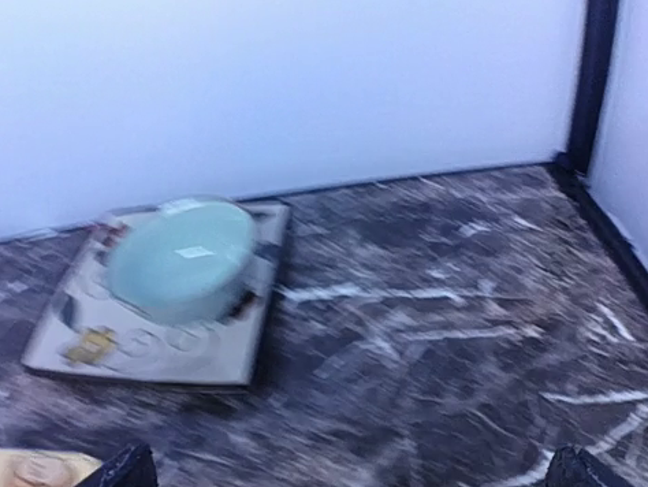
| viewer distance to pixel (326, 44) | 17in |
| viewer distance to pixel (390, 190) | 19in |
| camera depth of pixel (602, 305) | 13in |
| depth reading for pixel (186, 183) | 20in |
